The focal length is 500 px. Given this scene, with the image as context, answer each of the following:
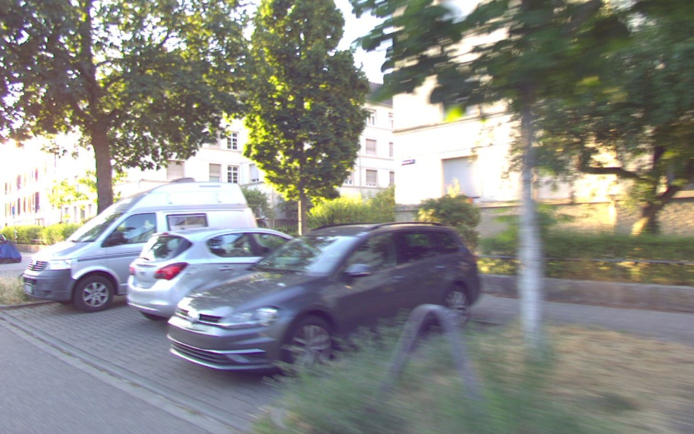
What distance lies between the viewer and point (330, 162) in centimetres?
1637

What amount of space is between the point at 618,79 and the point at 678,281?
19.2ft

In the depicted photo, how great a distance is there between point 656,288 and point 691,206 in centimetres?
649

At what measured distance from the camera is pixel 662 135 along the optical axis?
8818 mm

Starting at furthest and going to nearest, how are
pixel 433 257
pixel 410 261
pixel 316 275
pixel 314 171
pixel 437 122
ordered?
pixel 437 122, pixel 314 171, pixel 433 257, pixel 410 261, pixel 316 275

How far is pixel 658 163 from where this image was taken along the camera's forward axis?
9167 millimetres

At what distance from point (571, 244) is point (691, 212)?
618cm

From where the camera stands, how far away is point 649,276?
8330 mm

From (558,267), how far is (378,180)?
41721 mm

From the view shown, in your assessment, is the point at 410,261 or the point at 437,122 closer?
the point at 410,261

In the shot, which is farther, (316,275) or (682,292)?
(682,292)

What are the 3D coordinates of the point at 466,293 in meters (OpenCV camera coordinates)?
(1.62, 1.01, 6.76)

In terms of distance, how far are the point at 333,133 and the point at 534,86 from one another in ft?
40.9

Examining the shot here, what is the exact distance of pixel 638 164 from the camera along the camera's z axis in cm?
1353

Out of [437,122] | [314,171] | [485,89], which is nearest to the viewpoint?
[485,89]

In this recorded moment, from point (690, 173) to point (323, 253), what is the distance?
7.32m

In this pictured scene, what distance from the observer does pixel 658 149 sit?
28.6ft

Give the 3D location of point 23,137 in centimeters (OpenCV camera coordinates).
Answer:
(-783, -186, 1180)

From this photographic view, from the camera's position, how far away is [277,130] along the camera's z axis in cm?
1933

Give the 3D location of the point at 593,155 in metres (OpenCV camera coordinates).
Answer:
(4.48, -1.09, 9.11)

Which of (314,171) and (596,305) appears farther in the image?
(314,171)

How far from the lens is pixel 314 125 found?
15.9m

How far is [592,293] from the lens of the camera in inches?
333
